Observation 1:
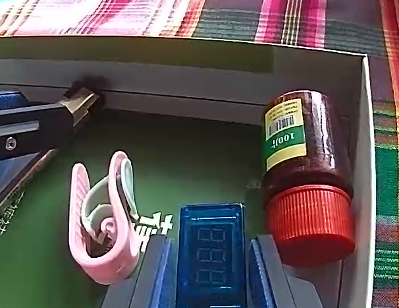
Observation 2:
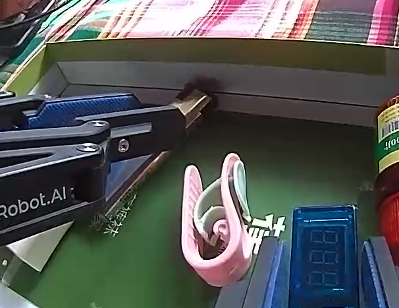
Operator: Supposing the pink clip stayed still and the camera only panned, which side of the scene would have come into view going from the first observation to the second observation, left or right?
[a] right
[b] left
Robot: [b] left
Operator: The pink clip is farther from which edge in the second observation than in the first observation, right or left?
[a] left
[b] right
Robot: [a] left
